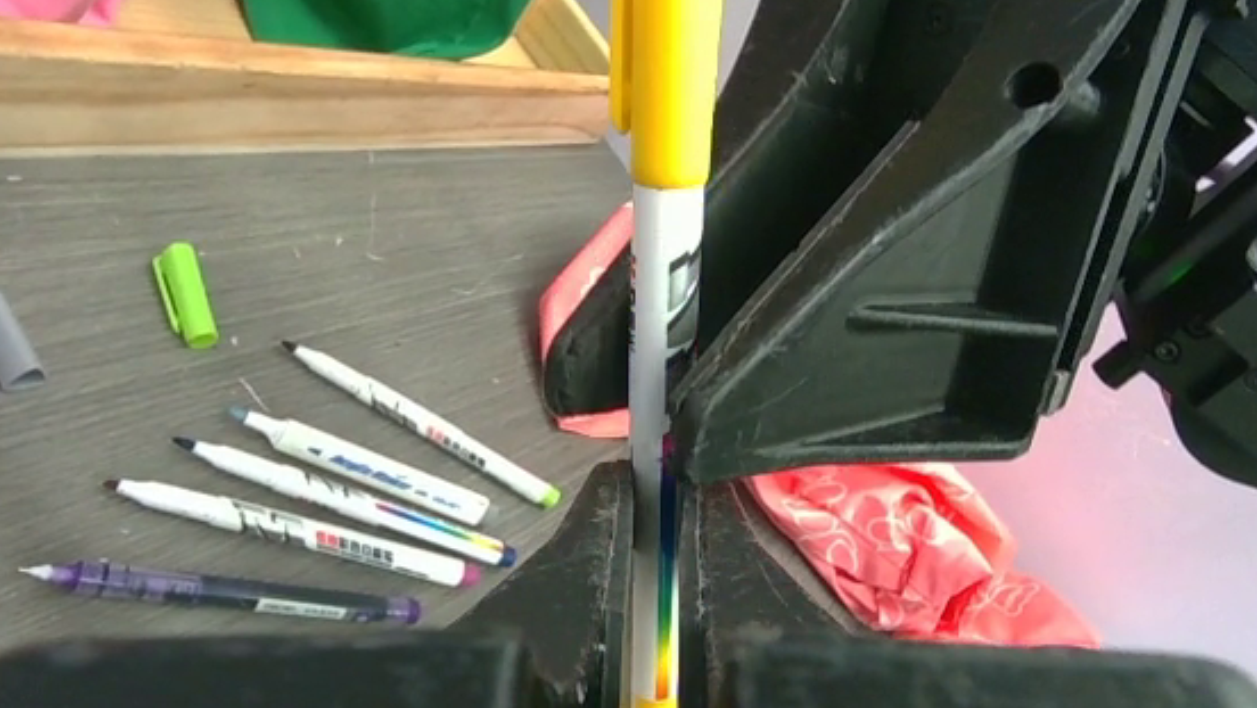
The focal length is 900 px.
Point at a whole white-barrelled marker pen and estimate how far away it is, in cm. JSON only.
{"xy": [294, 440], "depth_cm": 32.6}
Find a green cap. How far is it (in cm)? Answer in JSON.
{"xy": [178, 272], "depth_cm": 32.9}
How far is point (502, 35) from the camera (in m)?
0.472
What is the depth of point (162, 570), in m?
0.274
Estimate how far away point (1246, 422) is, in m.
0.218
